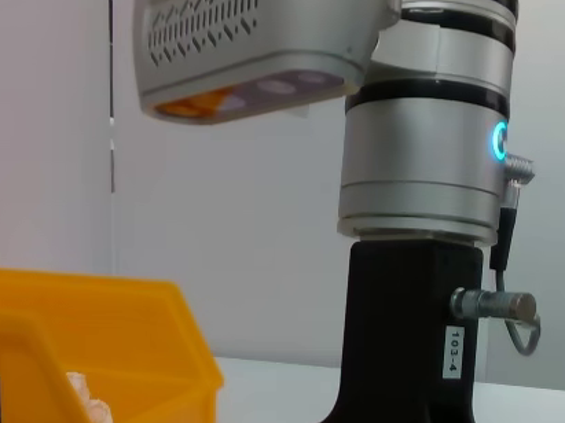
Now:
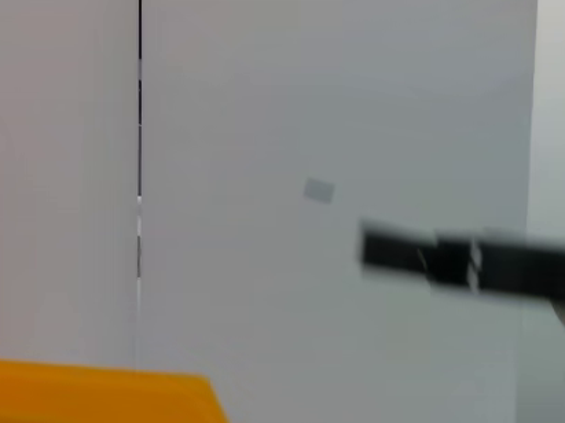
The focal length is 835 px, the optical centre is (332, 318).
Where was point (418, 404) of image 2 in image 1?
hidden
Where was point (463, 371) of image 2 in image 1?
hidden
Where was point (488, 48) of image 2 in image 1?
out of view
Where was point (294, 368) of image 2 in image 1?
[270, 284]
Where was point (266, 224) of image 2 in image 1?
[241, 138]
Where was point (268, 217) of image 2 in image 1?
[243, 131]
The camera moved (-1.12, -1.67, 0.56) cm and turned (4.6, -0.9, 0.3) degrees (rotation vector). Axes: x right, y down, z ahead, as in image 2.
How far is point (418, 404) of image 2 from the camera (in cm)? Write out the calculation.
Match in image 1: hidden, so can't triangulate
Depth ≈ 83.9 cm
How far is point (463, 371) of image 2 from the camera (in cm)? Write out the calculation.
Match in image 1: hidden, so can't triangulate
Depth ≈ 82.5 cm
